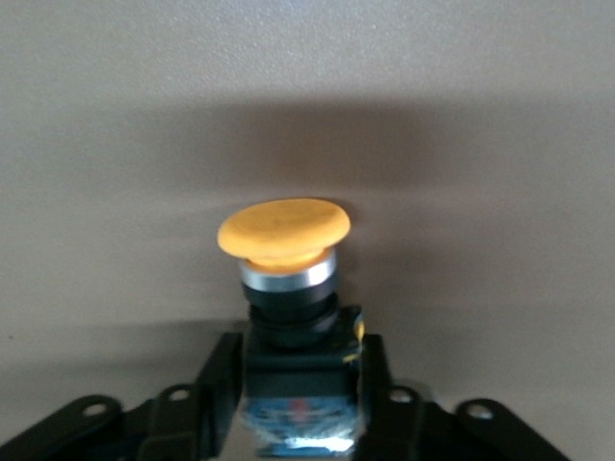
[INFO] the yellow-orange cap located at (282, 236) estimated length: 3.6 centimetres
